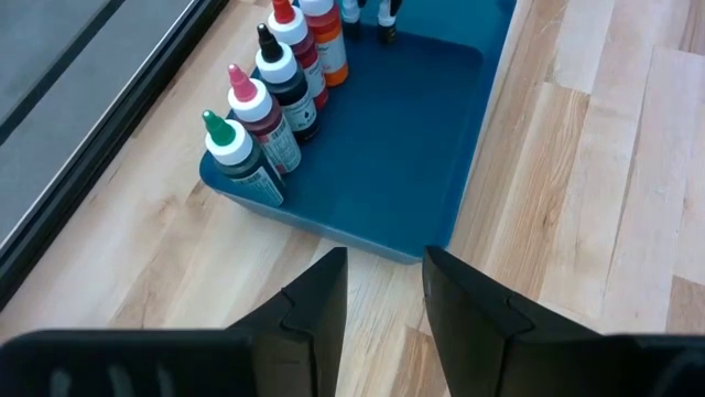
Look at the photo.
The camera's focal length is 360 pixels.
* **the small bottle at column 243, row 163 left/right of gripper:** left
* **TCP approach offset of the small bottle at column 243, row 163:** 13.7 centimeters
